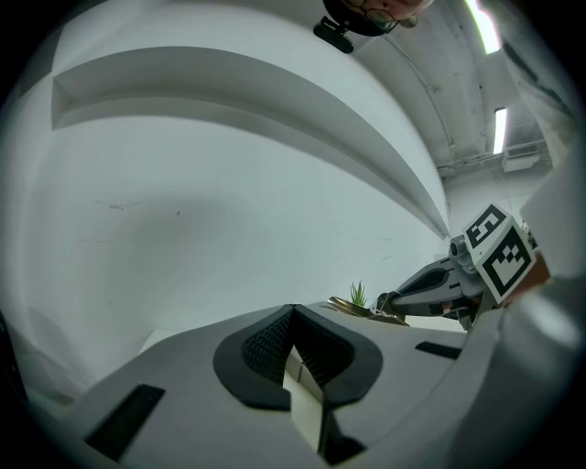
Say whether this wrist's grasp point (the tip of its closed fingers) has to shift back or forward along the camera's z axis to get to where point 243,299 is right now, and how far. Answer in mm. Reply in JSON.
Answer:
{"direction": "forward", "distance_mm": 219}

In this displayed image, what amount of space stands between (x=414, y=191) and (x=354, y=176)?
78.0 cm

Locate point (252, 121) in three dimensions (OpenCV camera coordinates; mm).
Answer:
(-134, -384, 377)

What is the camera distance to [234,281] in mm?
325

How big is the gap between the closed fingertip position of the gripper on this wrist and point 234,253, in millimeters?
268

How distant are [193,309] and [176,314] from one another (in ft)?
0.158

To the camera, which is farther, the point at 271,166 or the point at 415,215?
the point at 415,215

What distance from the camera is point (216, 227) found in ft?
1.033

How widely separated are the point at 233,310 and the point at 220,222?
0.228 metres

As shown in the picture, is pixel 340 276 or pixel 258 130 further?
pixel 340 276

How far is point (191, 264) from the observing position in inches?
11.03

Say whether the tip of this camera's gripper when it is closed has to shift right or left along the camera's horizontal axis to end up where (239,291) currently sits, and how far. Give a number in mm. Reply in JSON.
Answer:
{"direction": "left", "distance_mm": 143}

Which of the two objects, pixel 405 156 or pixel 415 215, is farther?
pixel 415 215

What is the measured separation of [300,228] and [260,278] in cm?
19.0

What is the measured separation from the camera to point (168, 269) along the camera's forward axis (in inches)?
9.96

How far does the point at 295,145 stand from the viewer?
448 millimetres

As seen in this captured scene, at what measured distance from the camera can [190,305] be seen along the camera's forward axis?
268 mm

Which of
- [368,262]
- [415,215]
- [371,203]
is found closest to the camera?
[368,262]

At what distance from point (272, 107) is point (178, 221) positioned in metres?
0.506

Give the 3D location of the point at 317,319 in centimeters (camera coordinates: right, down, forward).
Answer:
(1.6, 5.5, 8.2)

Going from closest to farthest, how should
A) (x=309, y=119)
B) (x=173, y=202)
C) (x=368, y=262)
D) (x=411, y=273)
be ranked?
(x=173, y=202) → (x=309, y=119) → (x=368, y=262) → (x=411, y=273)

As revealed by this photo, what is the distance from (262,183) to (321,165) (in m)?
0.265

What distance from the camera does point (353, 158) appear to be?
61.0 centimetres

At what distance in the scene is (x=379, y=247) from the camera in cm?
64.7

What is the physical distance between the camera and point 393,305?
160mm

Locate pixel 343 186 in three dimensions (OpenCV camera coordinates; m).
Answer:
(0.218, -0.208, 0.547)

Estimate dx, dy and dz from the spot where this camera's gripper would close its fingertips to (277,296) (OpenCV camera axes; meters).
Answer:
(-0.049, 0.121, 0.264)
